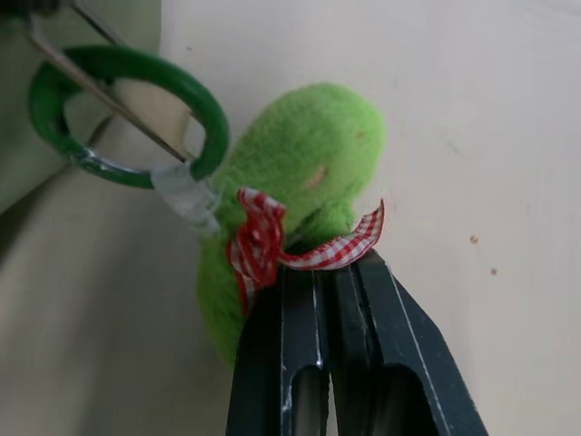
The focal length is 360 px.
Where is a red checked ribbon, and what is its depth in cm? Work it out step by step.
Pixel: (255, 253)
Opposite edges: (227, 249), (352, 261)
Size in pixels = √((352 − 227)² + (261 − 249)²) = 126 px
Actual size ≈ 2.5 cm
Distance from the camera = focal length × actual size / size in pixels = 360 × 2.5 / 126 = 7.1 cm
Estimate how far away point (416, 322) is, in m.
0.063
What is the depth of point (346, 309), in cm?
6.5
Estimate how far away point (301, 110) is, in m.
0.081
